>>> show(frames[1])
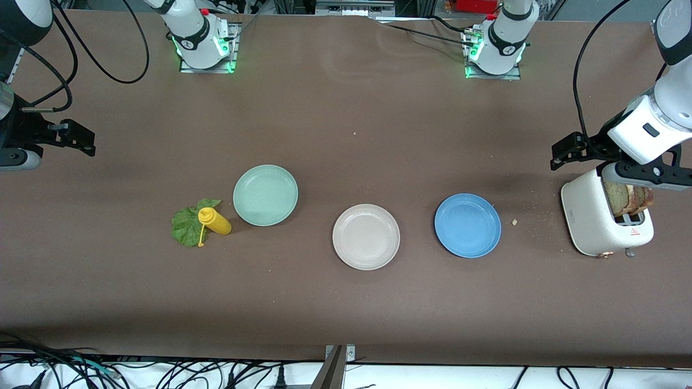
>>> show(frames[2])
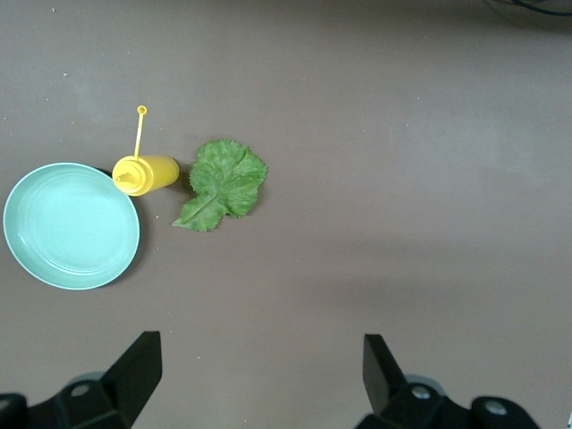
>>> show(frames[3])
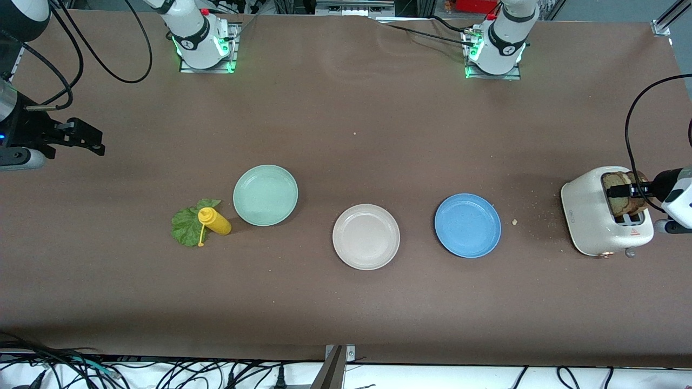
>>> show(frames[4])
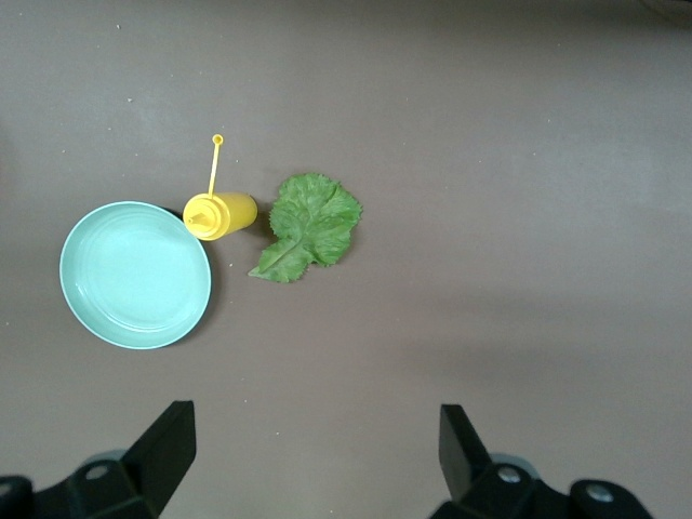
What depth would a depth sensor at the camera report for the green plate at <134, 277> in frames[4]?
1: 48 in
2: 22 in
2
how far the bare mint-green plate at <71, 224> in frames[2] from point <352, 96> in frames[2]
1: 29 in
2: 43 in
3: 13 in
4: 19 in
4
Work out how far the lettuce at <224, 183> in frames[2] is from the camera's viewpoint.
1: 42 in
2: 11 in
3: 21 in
3
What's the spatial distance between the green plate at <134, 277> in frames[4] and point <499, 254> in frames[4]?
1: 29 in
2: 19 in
2
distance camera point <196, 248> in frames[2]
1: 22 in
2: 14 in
1
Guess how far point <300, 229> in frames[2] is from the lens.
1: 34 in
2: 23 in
2
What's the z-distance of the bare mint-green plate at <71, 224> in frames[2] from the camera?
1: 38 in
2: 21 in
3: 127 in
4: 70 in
2
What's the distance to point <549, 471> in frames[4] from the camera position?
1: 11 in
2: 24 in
2
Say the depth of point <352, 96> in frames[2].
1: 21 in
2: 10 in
1
